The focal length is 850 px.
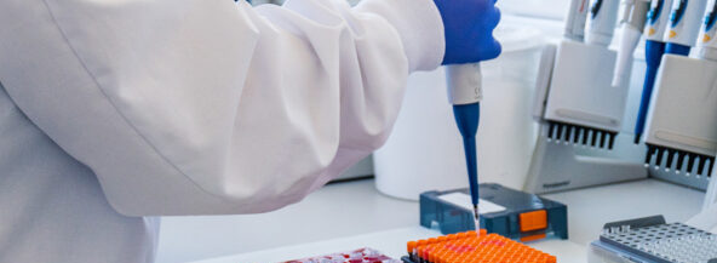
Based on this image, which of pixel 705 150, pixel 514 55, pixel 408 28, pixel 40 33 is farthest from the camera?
pixel 514 55

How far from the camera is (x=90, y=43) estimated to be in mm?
474

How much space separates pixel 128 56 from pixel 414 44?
11.8 inches

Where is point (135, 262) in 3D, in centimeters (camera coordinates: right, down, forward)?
(-16, 9, 61)

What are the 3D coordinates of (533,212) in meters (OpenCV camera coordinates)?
(0.21, 0.10, 1.02)

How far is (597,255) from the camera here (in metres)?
0.76

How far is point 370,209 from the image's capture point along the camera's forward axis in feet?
4.08

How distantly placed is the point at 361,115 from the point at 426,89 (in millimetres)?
588

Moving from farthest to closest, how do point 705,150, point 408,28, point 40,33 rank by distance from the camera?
point 705,150, point 408,28, point 40,33

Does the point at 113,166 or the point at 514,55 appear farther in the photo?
the point at 514,55

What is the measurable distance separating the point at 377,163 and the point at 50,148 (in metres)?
0.80

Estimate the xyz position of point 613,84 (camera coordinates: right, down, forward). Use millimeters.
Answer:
(340, -63, 1137)

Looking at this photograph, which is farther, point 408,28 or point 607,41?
point 607,41

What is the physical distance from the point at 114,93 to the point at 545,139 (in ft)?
2.89

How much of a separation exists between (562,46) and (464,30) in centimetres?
45

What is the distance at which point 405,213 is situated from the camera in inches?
47.4

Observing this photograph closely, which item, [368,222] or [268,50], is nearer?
[268,50]

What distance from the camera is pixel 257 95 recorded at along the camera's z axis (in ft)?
1.84

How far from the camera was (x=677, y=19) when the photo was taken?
101cm

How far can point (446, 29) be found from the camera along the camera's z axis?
30.3 inches

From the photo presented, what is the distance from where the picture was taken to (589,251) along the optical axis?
0.77 metres

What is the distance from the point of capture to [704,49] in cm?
99

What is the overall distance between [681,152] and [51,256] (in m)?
0.75
